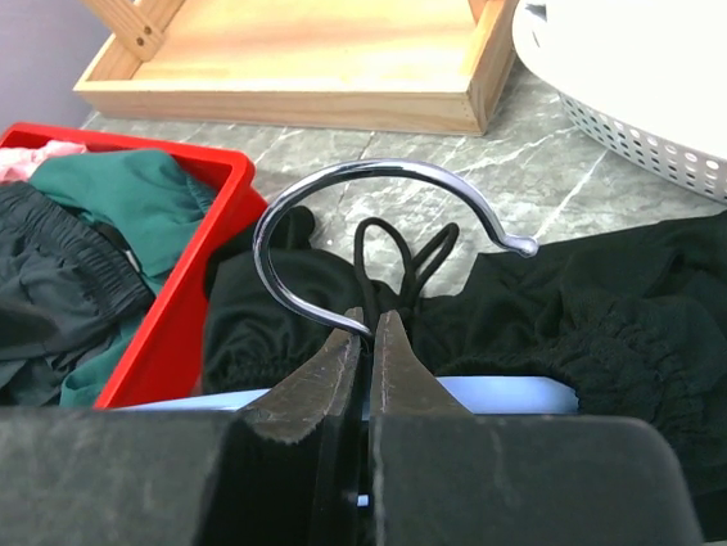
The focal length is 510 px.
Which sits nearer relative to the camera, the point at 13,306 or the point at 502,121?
the point at 13,306

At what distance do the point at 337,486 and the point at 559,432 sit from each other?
0.126 ft

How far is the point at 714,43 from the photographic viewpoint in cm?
28.6

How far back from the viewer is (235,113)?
54.7 centimetres

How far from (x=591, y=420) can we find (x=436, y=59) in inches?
18.83

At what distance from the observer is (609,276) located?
0.26 meters

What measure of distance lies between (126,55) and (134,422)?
31.85 inches

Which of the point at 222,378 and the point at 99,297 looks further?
the point at 99,297

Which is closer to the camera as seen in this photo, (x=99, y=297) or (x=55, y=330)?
(x=55, y=330)

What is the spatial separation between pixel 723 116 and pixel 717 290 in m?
0.10

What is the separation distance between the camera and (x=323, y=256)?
349 mm

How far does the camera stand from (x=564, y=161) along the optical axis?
1.191 feet

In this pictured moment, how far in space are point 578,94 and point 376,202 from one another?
0.19m

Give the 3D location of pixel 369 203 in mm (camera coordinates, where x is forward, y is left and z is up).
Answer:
(429, -5, 59)

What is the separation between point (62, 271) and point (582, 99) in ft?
1.33

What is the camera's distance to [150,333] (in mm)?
363

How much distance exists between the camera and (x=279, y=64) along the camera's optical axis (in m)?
0.57

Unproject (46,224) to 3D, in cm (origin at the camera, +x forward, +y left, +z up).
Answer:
(47.4, 29.1, 4.5)

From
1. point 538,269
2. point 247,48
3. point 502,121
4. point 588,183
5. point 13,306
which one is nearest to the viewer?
point 13,306

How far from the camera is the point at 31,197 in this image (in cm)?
49.0

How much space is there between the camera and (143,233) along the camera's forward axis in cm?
41.4

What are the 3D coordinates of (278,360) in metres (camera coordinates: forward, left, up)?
(0.307, 0.051, -0.052)

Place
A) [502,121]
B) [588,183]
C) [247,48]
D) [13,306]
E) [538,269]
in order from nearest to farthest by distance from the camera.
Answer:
[13,306], [538,269], [588,183], [502,121], [247,48]
